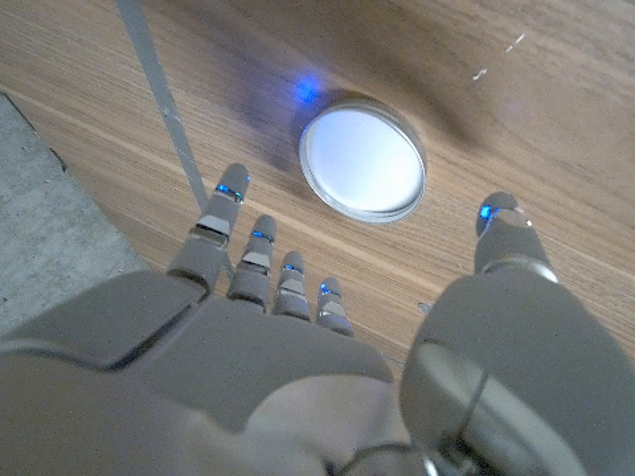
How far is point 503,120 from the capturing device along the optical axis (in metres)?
0.133

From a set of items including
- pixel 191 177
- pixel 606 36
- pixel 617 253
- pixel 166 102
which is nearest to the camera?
pixel 606 36

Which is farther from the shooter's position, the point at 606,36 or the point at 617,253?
the point at 617,253

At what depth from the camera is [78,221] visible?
0.475 meters

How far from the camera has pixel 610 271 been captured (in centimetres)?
16.5

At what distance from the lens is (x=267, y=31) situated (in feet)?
0.515

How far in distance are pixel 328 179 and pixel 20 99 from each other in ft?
1.111

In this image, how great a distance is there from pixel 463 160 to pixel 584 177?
5.8 centimetres

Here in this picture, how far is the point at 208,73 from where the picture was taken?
19.5 cm

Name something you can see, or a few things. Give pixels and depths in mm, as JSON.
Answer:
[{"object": "jar lid", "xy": [363, 161], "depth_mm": 181}]

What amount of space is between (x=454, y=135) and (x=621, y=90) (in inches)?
2.59

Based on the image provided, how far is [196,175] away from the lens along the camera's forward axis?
0.296m

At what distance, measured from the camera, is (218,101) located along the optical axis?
0.210 m

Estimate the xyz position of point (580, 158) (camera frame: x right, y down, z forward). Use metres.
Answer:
(0.127, -0.036, 0.128)

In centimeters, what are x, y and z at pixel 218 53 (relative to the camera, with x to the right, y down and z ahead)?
(-5.6, -9.9, 18.1)

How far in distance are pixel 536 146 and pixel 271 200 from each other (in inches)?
7.93

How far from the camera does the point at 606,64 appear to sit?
101 mm

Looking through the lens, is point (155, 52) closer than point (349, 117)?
No
